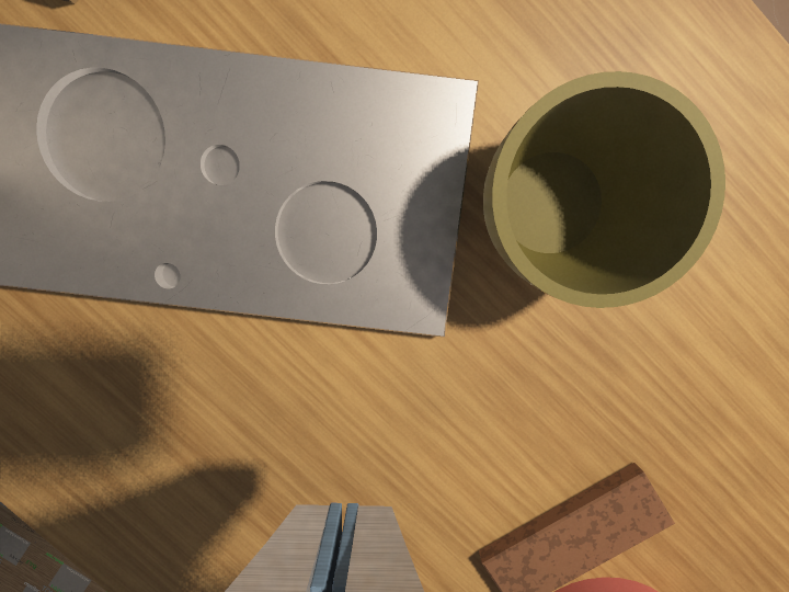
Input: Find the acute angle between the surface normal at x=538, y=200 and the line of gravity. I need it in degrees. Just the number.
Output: 0
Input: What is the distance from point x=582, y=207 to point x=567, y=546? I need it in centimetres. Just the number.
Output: 12.5
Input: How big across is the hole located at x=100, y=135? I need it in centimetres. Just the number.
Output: 4.3
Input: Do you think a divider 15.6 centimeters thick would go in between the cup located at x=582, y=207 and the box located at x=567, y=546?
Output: Nope.
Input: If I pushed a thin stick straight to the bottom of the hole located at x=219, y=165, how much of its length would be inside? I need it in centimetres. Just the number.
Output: 0.3
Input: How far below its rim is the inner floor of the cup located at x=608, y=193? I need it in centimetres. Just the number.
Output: 4.5
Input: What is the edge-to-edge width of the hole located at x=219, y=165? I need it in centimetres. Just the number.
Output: 1.3
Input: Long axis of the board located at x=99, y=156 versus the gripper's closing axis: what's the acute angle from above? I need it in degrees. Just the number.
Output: 6
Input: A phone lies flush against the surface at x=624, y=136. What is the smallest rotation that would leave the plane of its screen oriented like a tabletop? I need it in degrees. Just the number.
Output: 79
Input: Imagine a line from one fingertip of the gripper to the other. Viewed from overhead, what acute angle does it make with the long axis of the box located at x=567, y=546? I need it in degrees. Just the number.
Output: 33
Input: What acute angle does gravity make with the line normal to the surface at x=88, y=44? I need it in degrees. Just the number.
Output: 0
